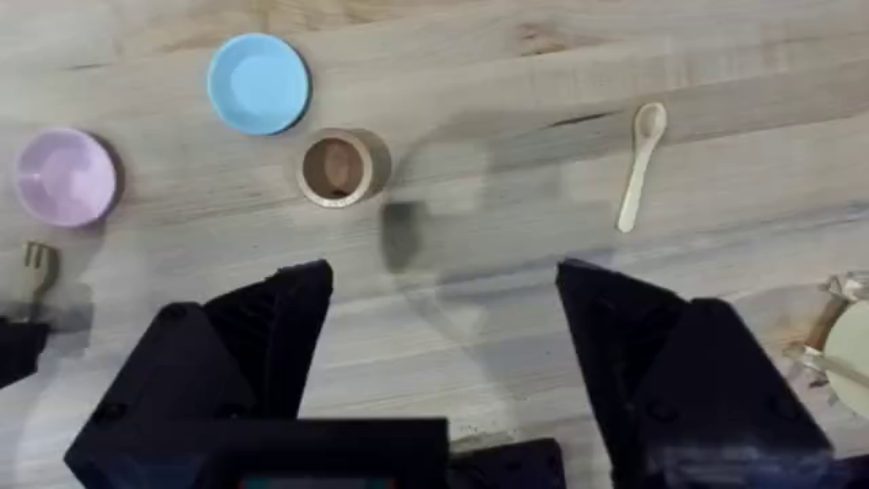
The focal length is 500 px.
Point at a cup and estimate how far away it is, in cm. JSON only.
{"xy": [336, 167], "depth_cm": 38.6}
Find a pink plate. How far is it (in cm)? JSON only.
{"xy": [63, 177], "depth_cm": 40.4}
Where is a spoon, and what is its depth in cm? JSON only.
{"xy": [641, 147], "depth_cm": 42.0}
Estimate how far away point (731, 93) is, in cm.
42.2
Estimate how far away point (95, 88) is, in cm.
40.2
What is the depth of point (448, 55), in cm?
40.9
